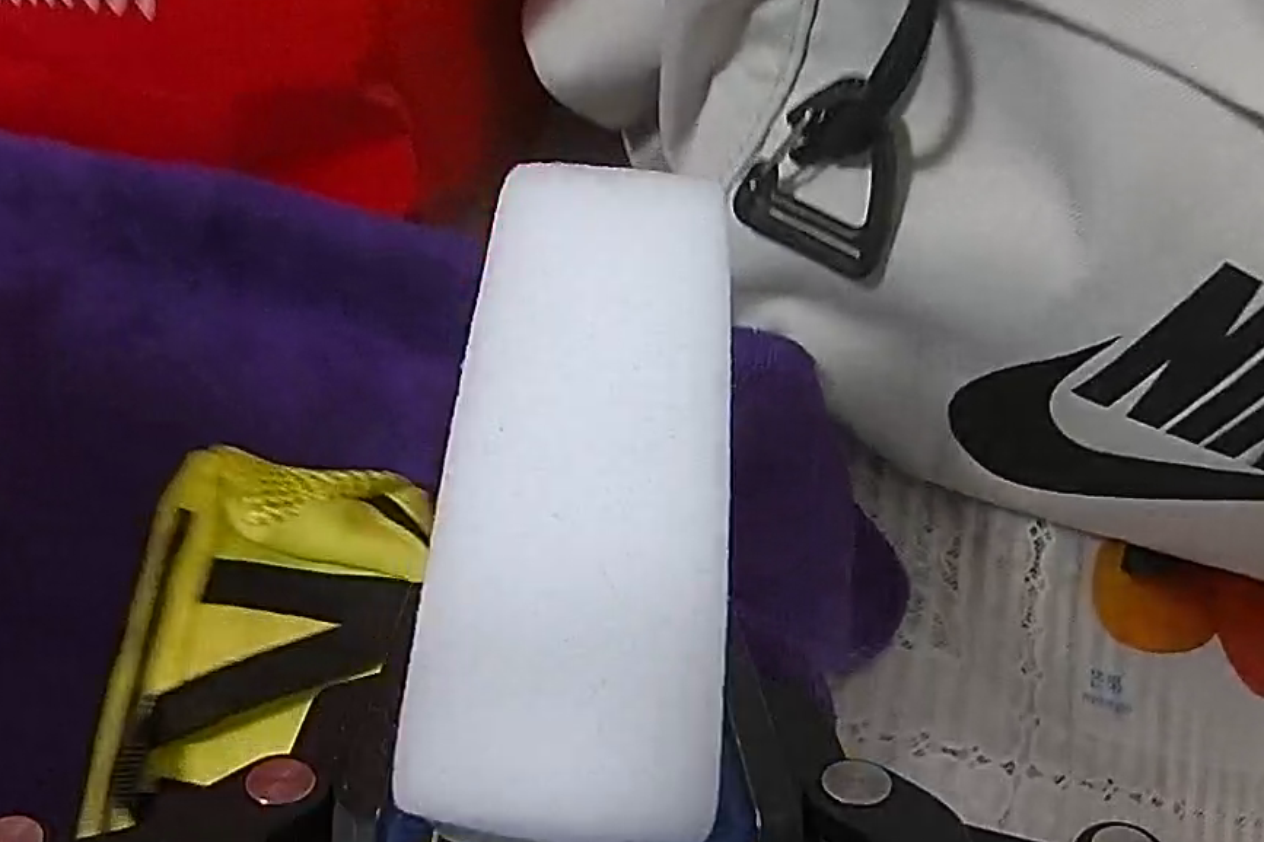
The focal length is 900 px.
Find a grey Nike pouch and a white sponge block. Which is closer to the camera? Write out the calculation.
Grey Nike pouch: pixel (1161, 191), depth ≈ 13.7 cm
White sponge block: pixel (569, 638), depth ≈ 8.1 cm
Depths: 8.1 < 13.7
Closer: white sponge block
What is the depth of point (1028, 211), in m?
0.152
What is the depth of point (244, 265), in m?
0.219
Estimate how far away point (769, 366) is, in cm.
18.9
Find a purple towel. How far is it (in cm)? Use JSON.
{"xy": [67, 322], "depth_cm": 22.5}
